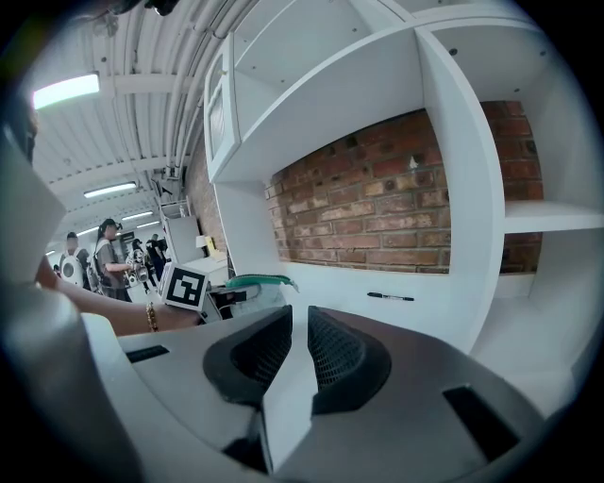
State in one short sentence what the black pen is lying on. The black pen is lying on a white surface of the shelving unit.
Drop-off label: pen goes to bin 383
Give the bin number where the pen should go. Bin 383
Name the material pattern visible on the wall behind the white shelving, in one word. Brick
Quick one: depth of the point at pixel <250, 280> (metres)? 0.302 meters.
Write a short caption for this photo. Gripper facing a white shelving unit
